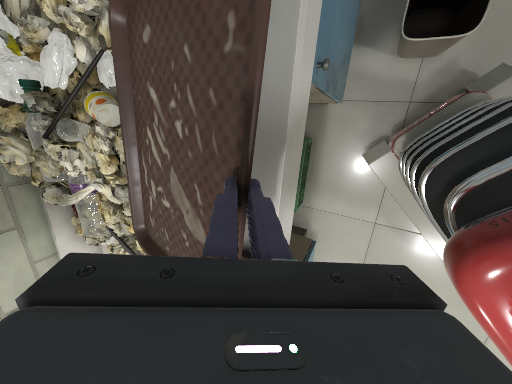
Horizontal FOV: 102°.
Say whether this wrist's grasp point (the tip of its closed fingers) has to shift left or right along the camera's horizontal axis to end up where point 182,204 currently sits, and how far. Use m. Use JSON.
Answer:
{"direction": "left", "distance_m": 0.092}

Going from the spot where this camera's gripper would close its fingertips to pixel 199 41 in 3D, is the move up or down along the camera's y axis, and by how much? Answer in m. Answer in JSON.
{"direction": "up", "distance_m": 0.147}

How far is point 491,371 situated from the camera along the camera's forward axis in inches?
1.97

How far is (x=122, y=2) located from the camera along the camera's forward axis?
10.93 inches

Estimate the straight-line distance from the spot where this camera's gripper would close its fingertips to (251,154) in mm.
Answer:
49

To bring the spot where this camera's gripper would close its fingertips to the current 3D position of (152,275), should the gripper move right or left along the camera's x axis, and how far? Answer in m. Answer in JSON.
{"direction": "left", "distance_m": 0.018}

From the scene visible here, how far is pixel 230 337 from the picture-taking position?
5.0 cm

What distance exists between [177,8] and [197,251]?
0.291 meters

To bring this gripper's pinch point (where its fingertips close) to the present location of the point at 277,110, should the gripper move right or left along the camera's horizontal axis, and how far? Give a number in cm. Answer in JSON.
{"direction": "right", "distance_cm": 4.4}

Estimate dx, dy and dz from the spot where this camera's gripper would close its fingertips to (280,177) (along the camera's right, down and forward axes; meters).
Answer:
(0.052, -0.019, 0.106)

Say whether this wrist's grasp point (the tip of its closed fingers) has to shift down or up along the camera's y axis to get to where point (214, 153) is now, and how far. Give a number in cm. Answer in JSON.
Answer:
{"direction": "up", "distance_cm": 3.9}

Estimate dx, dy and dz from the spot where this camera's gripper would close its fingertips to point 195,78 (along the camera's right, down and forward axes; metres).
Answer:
(-0.050, -0.119, 0.014)

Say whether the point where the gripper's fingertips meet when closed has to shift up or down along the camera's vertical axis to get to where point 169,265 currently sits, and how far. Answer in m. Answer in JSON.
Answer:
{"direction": "down", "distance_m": 0.028}

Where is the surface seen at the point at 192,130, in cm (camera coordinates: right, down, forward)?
(-7.5, -7.3, 24.5)

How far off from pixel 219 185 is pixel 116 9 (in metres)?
0.293

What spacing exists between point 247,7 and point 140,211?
0.381 m

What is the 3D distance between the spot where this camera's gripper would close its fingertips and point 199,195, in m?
0.080

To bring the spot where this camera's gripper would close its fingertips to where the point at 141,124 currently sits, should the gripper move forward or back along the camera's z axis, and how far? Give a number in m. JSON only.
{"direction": "forward", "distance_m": 0.130}

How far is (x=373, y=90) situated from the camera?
95.8 cm

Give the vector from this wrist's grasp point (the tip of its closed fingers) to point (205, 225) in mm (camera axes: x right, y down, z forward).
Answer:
(-51, 47, 61)
